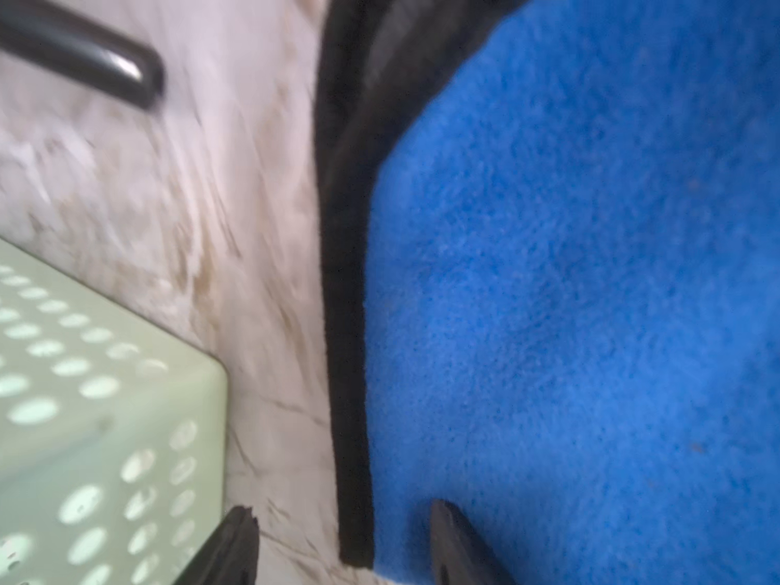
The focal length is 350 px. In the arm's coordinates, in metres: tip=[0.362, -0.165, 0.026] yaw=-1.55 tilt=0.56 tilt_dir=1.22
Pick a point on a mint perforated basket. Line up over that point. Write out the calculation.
Mint perforated basket: pixel (15, 377)
Spot straight below the gripper: (367, 487)
Gap right in the picture ≈ -0.083 m
Gap up in the picture ≈ 0.035 m
Picture right, in the arm's axes = (cos(yaw), sin(yaw)) = (cos(-1.55), sin(-1.55)) = (0.021, -1.000)
Picture up, in the arm's axes = (-sin(yaw), cos(yaw)) = (1.000, 0.021)
Move = gap right * picture right + gap up * picture up = -0.083 * (0.021, -1.000) + 0.035 * (1.000, 0.021) = (0.033, 0.084) m
Goal = tip + move = (0.362, -0.165) + (0.033, 0.084) = (0.395, -0.081) m
Distance to move = sqrt(0.033^2 + 0.084^2) = 0.090 m
Lined up already (within 0.02 m)? 0.090 >= 0.02, so no
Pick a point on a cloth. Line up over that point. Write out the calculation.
Cloth: pixel (607, 270)
Spot straight below the gripper: (367, 487)
Gap right in the picture ≈ 0.049 m
Gap up in the picture ≈ 0.065 m
Picture right, in the arm's axes = (cos(yaw), sin(yaw)) = (cos(-1.55), sin(-1.55)) = (0.021, -1.000)
Picture up, in the arm's axes = (-sin(yaw), cos(yaw)) = (1.000, 0.021)
Move = gap right * picture right + gap up * picture up = 0.049 * (0.021, -1.000) + 0.065 * (1.000, 0.021) = (0.066, -0.048) m
Goal = tip + move = (0.362, -0.165) + (0.066, -0.048) = (0.428, -0.213) m
Distance to move = sqrt(0.066^2 + (-0.048)^2) = 0.082 m
Lined up already (within 0.02 m)? 0.082 >= 0.02, so no
